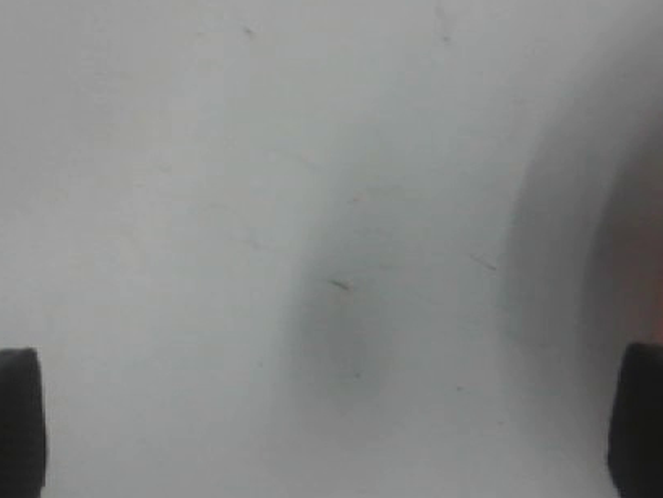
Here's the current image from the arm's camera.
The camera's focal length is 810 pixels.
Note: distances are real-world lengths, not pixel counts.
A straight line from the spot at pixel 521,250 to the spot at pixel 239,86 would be 9.8 centimeters long.
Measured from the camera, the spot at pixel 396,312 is 24.4 centimeters away.
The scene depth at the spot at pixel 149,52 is 24.4 centimeters.
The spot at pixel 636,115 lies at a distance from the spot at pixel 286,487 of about 15.2 centimeters.
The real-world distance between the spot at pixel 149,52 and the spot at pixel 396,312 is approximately 10.9 centimeters.
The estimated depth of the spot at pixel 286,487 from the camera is 24.6 centimeters.
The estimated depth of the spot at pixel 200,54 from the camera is 24.4 centimeters.
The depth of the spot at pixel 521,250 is 24.3 centimeters.
